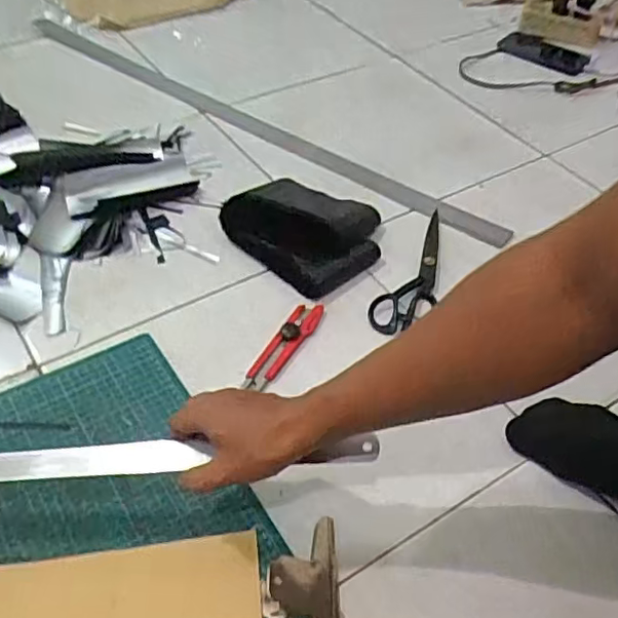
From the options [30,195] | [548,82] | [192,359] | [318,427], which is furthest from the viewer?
[548,82]

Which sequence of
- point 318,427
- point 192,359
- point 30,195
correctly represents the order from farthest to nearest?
point 30,195
point 192,359
point 318,427

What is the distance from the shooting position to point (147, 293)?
0.793 metres

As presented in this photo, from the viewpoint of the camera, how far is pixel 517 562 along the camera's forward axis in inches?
19.67

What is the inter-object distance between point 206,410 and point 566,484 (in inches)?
13.86

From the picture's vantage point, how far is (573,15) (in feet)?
4.272

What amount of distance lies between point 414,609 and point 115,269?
22.12 inches

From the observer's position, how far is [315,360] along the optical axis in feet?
2.232

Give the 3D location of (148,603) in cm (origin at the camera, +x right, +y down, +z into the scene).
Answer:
(-13.2, 24.3, 47.3)

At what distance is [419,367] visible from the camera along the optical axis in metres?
0.411

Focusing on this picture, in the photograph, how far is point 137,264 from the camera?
82.2 cm

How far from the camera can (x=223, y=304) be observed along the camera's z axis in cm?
76.2

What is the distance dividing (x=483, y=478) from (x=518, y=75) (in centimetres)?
87.1

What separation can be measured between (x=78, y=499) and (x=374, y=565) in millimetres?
278

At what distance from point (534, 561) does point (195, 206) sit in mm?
651

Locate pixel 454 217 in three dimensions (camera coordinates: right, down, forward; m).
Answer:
(0.212, -0.124, 0.883)

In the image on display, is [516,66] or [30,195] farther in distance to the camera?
[516,66]

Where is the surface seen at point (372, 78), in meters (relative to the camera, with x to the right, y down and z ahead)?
(0.122, -0.397, 1.170)

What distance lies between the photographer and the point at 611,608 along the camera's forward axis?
1.520 feet

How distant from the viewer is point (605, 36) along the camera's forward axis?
4.238 feet

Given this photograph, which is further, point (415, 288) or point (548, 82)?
point (548, 82)

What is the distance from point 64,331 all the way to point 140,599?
0.367 meters
